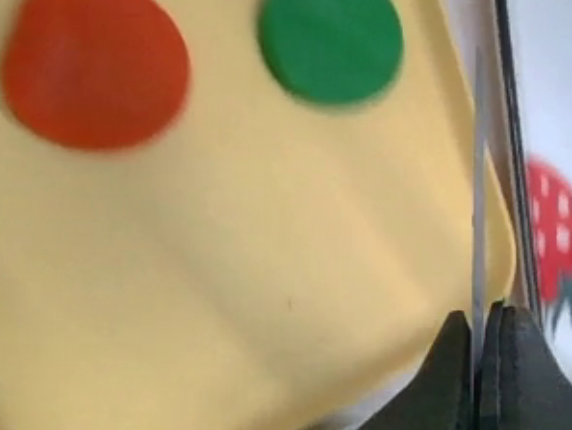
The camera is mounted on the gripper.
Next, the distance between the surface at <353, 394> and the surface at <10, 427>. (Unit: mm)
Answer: 123
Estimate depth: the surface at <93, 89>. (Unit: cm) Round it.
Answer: 30
